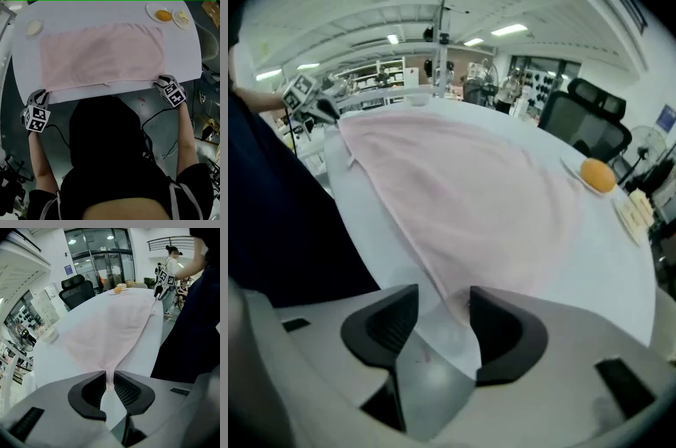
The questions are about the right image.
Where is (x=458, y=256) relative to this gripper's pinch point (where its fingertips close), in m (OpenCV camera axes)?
(0.020, -0.017, 0.021)

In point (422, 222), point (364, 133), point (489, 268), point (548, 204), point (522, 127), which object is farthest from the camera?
point (522, 127)

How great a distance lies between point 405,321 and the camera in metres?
0.09

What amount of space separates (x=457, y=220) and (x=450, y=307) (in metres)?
0.09

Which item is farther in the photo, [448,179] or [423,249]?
[448,179]

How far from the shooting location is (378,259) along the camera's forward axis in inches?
4.79

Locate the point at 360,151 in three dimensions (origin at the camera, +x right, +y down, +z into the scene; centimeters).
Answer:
(-19.4, -15.5, 22.3)

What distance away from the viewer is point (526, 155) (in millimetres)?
255

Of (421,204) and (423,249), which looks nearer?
(423,249)

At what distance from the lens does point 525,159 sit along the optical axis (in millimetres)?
243

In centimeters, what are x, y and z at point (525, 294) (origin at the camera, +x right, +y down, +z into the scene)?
(7.3, 6.9, 11.2)

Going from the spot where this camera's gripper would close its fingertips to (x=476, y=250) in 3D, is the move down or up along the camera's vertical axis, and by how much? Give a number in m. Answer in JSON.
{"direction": "up", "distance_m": 0.022}

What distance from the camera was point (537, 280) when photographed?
120 mm

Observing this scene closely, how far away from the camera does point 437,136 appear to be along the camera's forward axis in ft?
0.85

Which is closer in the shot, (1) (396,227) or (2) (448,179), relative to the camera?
(1) (396,227)

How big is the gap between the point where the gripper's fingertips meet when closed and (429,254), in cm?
2.9

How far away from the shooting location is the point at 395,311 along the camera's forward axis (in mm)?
73

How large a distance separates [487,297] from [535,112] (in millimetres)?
5213

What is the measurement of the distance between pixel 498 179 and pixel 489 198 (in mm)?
48

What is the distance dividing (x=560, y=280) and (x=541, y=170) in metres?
0.21

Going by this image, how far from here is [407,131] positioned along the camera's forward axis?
0.873 ft

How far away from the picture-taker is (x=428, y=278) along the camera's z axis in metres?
0.12

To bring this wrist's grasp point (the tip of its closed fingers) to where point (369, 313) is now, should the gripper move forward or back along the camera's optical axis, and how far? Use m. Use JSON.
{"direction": "back", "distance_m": 0.053}

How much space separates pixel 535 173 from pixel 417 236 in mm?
237

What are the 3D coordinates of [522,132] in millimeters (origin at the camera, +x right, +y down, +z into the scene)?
(230, -290, 345)

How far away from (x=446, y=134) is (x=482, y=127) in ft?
0.45

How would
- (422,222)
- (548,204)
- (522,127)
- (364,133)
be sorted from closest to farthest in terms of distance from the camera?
1. (422,222)
2. (548,204)
3. (364,133)
4. (522,127)
